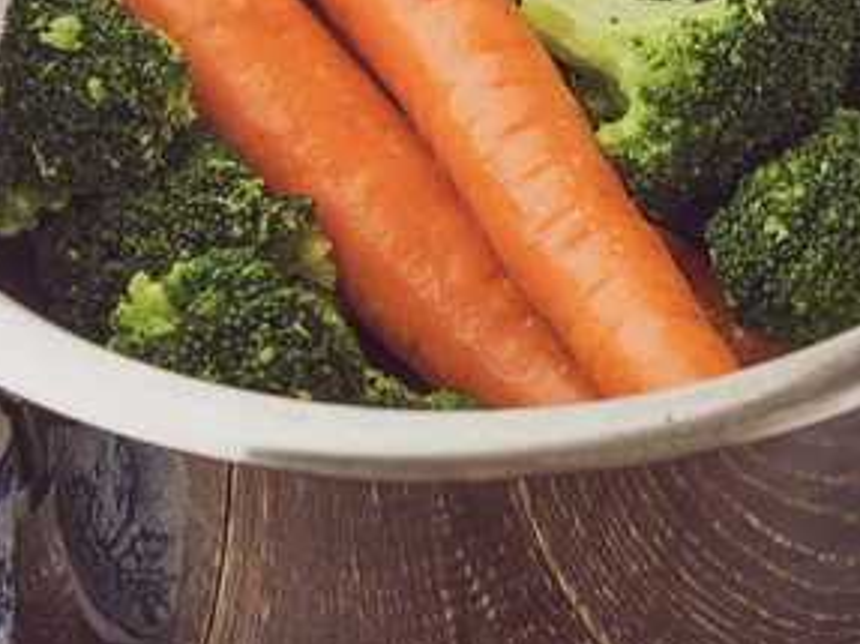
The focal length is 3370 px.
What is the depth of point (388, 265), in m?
0.66
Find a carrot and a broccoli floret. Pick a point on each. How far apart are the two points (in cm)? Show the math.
Carrot: at (459, 73), depth: about 66.4 cm
Broccoli floret: at (702, 73), depth: about 63.4 cm
Gap in the image plane: about 4.5 cm
Depth gap = 66.4 - 63.4 = 3.0 cm
Distance = sqrt(gap in the image plane^2 + depth gap^2) = sqrt(4.5^2 + 3.0^2) = 5.4 cm
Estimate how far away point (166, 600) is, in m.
0.60
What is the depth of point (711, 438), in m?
0.54
